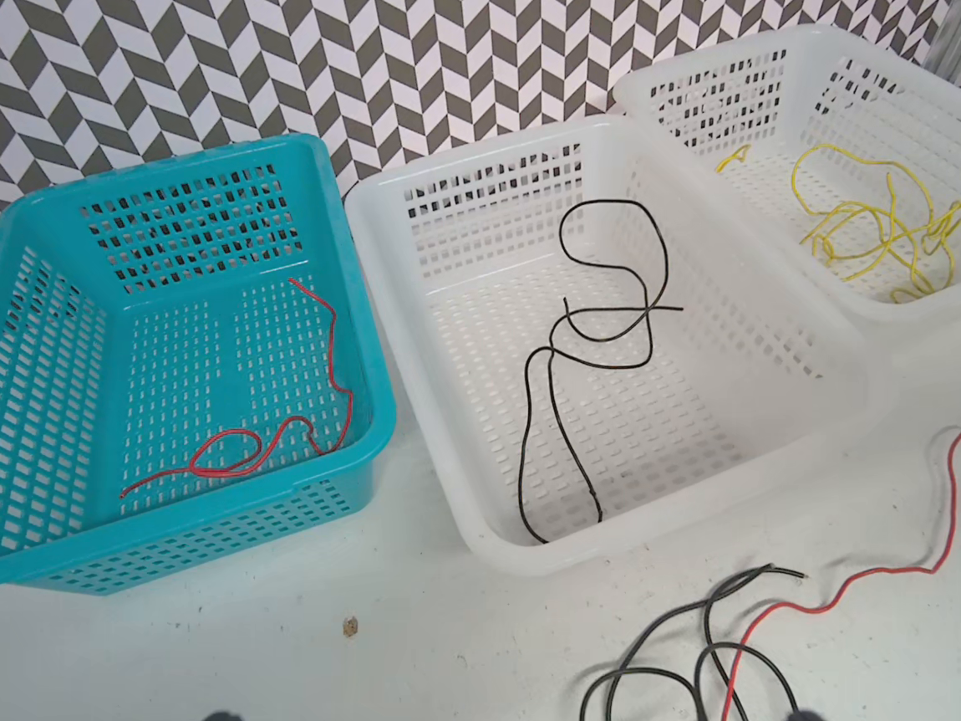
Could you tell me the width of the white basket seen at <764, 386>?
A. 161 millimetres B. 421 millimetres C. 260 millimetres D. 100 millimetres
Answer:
C
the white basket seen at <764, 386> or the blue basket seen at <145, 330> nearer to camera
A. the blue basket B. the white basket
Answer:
B
